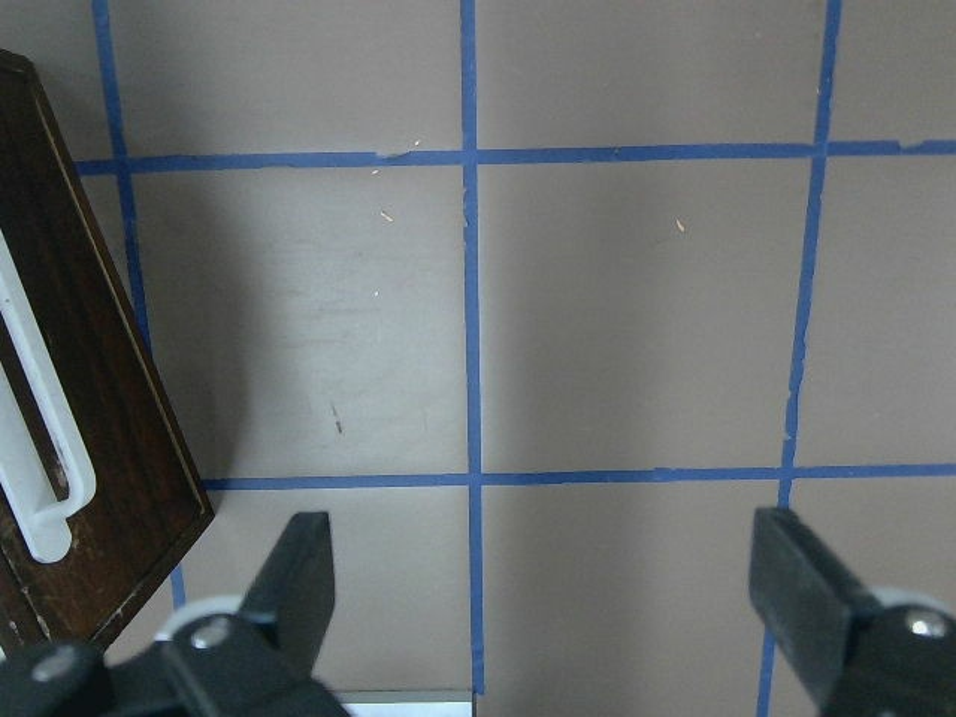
the white handle along-axis offset from the fingertips: 17.2 cm.
required lateral move for the white handle: Left.
